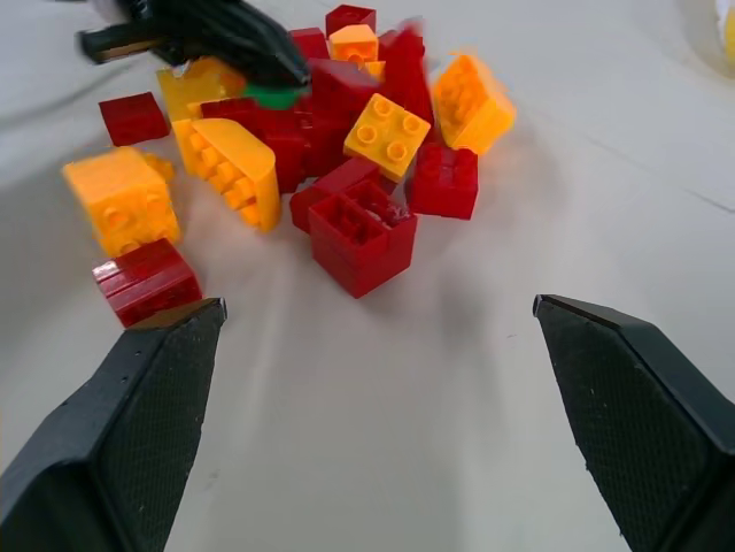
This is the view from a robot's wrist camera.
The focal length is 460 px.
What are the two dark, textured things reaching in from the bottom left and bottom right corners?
They are the jaws of a gripper.

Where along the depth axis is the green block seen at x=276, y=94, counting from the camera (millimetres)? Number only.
217

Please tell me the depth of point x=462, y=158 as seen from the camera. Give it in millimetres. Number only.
220

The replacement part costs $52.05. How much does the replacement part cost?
$52.05

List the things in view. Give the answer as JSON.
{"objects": ["red blocks", "yellow-orange blocks", "green object", "black gripper jaws", "another black gripper", "white surface"]}

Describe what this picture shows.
A pile of red and yellow-orange toy building bricks sits on a white surface, with black gripper jaws at the lower edges and another dark gripper reaching in at the top left.

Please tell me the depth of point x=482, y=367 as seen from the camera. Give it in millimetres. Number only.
172

